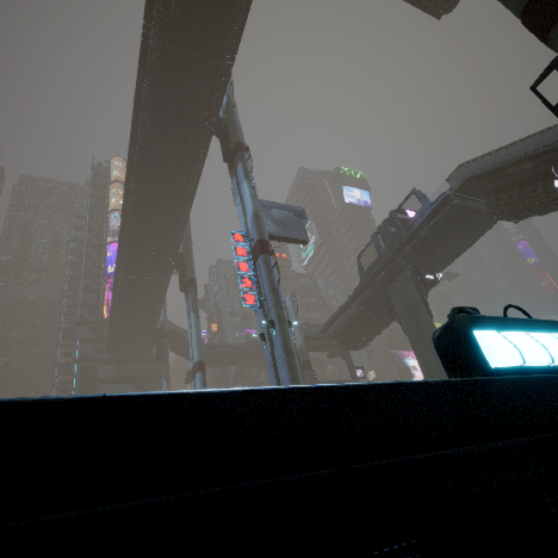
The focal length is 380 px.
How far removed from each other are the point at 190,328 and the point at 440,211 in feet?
77.7

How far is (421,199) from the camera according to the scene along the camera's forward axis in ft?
89.4

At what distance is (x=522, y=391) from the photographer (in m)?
2.08

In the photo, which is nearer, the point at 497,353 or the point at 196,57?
the point at 497,353

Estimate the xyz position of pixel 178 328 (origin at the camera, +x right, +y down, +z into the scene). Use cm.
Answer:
(-1415, 718, 5430)

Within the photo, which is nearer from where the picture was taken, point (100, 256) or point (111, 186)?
point (100, 256)

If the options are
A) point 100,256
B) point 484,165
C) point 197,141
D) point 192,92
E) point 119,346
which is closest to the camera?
point 484,165

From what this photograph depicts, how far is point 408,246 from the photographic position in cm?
2796

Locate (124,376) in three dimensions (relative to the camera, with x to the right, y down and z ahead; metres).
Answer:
(-21.99, 14.08, 54.64)

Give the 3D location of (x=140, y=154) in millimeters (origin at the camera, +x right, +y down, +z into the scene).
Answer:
(-10750, -9602, 31016)

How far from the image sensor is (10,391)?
235ft

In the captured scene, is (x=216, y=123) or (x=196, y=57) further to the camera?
(x=216, y=123)

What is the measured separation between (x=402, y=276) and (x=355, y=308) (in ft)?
26.6

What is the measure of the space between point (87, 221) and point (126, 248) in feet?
103

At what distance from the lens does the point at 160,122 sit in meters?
29.3

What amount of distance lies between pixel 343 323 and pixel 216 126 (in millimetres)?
19344

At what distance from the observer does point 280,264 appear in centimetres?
7733

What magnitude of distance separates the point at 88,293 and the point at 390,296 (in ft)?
162

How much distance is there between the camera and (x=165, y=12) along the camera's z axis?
79.4ft

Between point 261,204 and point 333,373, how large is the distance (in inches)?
1967

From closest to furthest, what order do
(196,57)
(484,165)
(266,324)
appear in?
(266,324) < (484,165) < (196,57)

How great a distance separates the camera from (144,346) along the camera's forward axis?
54693 millimetres

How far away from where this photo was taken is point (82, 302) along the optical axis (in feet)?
192
